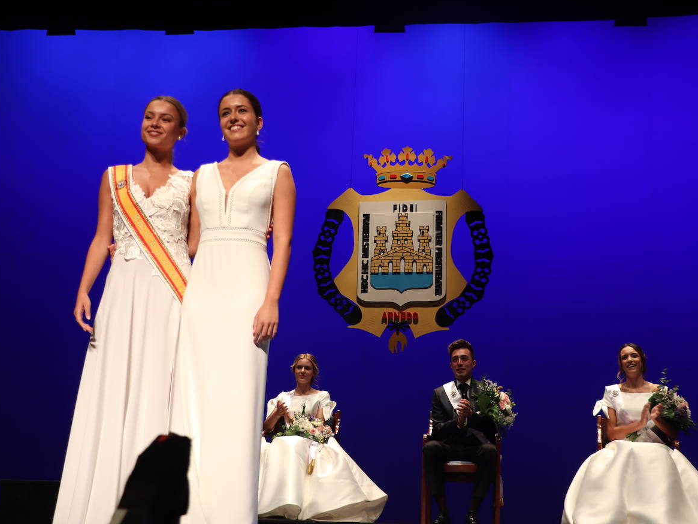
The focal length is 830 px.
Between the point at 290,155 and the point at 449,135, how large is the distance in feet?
4.20

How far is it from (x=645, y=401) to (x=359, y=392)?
2.12 m

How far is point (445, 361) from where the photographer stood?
6.21m

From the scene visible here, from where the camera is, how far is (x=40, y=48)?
713cm

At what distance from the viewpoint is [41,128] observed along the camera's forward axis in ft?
22.9

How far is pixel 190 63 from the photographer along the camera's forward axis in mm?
6963

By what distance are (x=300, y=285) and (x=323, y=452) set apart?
1.71m

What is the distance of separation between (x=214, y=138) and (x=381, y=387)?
2.45m

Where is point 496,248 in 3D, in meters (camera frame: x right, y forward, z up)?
(1.13, 6.34, 0.10)

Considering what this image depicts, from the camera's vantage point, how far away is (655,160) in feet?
20.4

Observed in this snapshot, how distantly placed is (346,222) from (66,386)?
2518mm

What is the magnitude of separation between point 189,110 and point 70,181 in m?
1.12

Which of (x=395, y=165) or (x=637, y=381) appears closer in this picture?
(x=637, y=381)

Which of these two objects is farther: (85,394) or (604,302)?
(604,302)

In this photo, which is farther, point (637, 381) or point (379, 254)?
point (379, 254)

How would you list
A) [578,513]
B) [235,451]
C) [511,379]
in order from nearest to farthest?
[235,451], [578,513], [511,379]

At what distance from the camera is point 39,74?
709cm

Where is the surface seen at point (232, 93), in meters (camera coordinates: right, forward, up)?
(-0.40, 2.83, 0.57)

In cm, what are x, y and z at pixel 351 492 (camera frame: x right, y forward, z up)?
(2, 497, -137)

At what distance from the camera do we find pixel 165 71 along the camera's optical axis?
6.96 meters

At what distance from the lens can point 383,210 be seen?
21.6 feet

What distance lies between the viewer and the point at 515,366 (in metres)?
6.09

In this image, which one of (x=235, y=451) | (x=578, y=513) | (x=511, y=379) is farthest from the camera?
(x=511, y=379)
